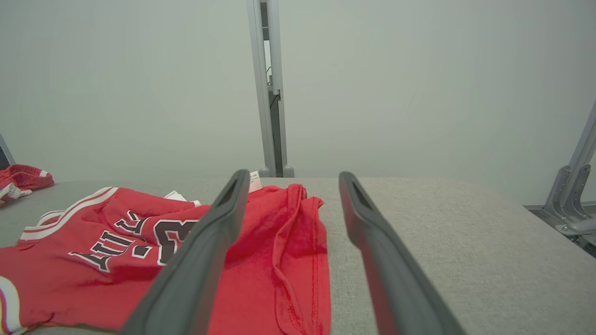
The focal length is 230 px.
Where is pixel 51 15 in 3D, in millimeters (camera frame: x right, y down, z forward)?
(-746, -454, 633)

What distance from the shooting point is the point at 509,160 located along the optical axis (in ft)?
2.414

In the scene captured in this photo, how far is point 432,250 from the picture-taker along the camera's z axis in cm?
26.2

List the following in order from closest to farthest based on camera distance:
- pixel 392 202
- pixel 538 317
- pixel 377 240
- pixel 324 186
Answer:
pixel 377 240
pixel 538 317
pixel 392 202
pixel 324 186

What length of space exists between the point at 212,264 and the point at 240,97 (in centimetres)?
70.6

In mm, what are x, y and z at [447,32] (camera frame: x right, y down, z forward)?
(405, -361, 606)

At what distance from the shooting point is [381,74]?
26.11 inches

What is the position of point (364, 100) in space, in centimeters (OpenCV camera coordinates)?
(20.3, -19.8, 69.8)

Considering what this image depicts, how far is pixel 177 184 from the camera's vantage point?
45.9 cm

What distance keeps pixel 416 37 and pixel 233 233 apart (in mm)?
741

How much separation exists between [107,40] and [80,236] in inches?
26.50

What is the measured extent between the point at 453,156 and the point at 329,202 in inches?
24.04

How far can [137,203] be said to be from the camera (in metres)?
0.310

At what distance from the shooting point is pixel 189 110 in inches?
28.95

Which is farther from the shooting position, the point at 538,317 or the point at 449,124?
the point at 449,124

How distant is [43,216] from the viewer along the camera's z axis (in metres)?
0.358

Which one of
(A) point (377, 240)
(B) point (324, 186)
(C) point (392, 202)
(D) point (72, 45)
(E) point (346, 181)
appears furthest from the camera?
(D) point (72, 45)

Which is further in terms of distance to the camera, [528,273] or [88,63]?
[88,63]

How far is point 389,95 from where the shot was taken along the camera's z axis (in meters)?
0.687

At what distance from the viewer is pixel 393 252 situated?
69mm

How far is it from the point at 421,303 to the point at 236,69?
73.2 cm

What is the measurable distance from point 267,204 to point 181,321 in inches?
8.18

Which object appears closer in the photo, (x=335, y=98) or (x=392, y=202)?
(x=392, y=202)
